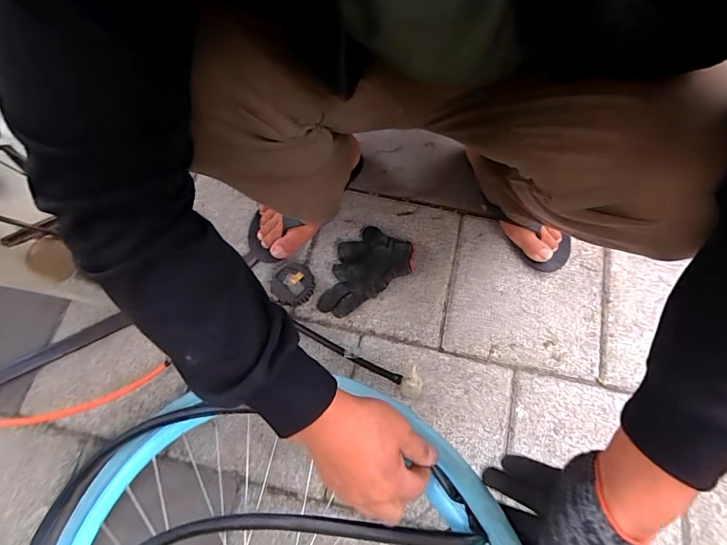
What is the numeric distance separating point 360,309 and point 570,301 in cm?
34.5

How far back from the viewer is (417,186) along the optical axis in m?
0.734

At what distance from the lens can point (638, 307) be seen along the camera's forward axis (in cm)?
63.8

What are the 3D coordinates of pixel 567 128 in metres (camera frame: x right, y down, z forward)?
(0.181, -0.128, 0.348)

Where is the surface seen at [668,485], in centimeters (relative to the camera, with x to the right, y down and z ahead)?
(20.7, 14.4, 26.5)

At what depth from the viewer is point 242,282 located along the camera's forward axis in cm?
31.8

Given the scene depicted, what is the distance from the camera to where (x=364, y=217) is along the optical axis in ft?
2.296

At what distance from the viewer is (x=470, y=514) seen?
0.396 m

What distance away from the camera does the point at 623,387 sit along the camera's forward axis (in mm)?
604

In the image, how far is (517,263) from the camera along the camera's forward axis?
669mm

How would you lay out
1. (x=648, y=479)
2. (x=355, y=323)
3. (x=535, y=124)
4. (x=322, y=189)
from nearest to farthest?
1. (x=648, y=479)
2. (x=535, y=124)
3. (x=322, y=189)
4. (x=355, y=323)

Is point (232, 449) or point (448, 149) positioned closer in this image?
point (232, 449)

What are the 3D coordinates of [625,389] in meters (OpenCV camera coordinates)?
(0.402, 0.180, 0.602)

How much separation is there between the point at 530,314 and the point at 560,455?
21.2cm

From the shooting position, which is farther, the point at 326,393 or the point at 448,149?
the point at 448,149

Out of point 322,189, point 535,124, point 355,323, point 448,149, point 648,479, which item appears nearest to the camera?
point 648,479

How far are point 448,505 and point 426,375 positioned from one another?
224 mm

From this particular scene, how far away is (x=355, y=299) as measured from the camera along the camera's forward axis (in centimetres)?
65.2

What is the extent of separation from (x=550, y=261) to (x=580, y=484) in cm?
40.8

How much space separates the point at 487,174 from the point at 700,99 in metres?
0.364

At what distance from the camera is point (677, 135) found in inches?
11.05

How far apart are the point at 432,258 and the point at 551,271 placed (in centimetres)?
19.8

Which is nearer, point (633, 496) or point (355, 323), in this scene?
point (633, 496)
